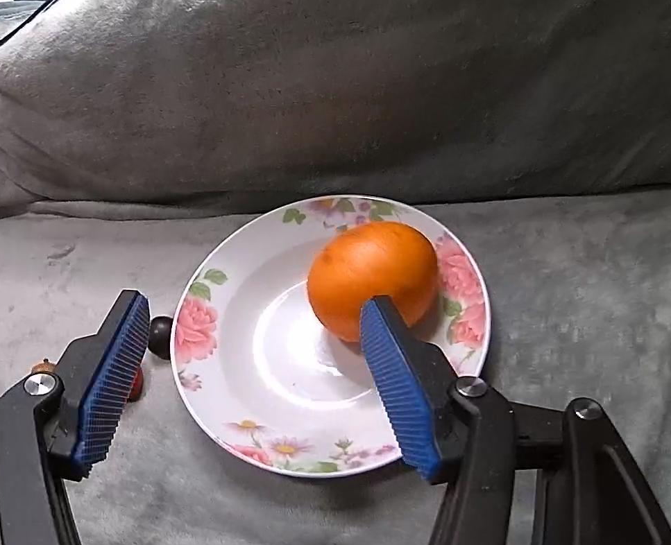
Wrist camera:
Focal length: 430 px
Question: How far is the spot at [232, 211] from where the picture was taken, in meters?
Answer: 0.337 m

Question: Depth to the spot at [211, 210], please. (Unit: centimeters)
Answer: 34.1 cm

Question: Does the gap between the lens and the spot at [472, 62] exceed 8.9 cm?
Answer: yes

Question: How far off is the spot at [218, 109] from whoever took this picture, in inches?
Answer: 9.8 in

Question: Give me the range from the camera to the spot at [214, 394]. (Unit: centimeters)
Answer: 22.2 cm

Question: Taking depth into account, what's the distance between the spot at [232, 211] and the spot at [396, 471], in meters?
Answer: 0.235 m

